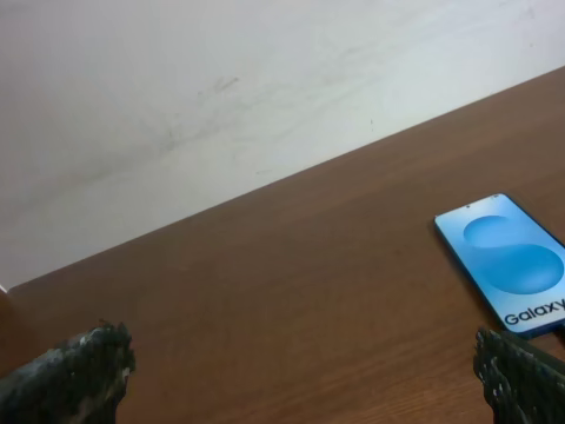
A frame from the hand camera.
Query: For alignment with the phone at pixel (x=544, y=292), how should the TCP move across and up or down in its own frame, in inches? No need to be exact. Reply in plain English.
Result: In the end effector's frame, pointing the fingers straight at the phone at pixel (x=544, y=292) calls for a shift of 7 in right and 4 in down.
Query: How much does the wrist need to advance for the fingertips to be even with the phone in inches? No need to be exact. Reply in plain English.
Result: Depth-wise, along the approach, the phone lies in front of the fingers by 6 in.
